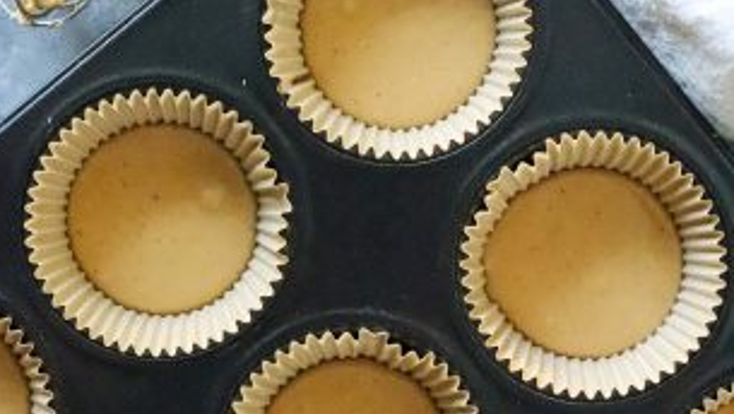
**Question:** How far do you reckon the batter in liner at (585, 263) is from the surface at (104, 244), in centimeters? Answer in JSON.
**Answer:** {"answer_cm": 12.8}

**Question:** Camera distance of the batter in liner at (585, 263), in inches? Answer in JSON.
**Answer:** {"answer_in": 23.6}

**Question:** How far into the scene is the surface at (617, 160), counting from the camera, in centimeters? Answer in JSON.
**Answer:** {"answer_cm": 59.1}

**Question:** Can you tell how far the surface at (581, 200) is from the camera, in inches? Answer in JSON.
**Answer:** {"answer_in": 23.6}

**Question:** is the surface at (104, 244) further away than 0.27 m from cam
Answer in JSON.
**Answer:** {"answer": true}

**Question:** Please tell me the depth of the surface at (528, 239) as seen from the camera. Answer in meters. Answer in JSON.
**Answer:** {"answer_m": 0.599}

